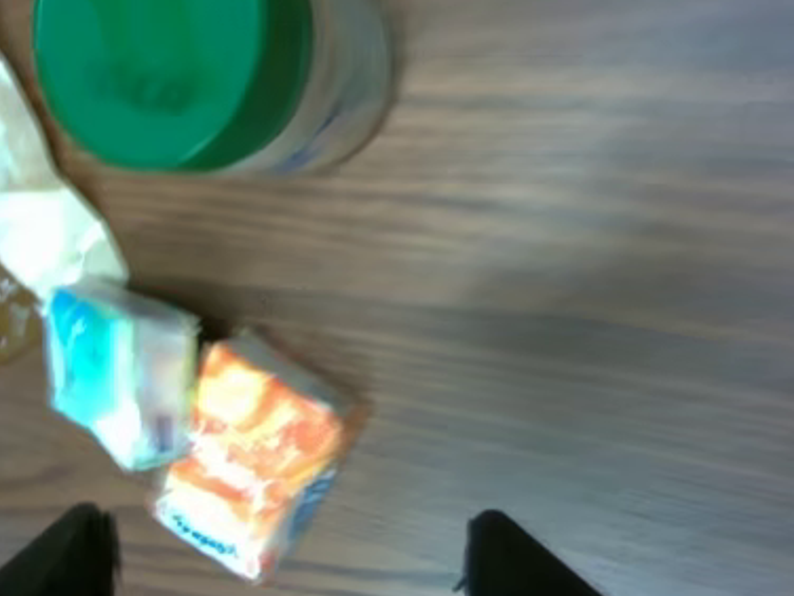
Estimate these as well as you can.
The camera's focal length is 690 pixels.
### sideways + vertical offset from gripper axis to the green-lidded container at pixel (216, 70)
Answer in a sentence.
You'd move 2.0cm left and 5.3cm up.

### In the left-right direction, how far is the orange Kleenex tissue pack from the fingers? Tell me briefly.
Something like 2.1cm left.

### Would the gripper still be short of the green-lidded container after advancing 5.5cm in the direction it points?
yes

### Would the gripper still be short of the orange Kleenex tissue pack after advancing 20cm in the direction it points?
no

